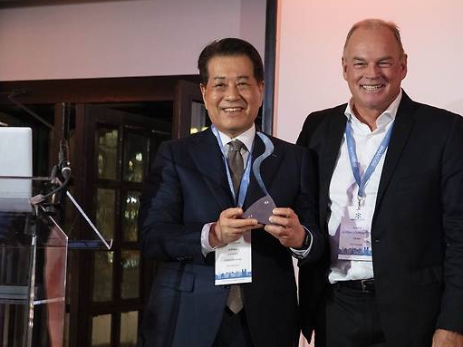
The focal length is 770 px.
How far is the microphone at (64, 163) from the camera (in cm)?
239.6
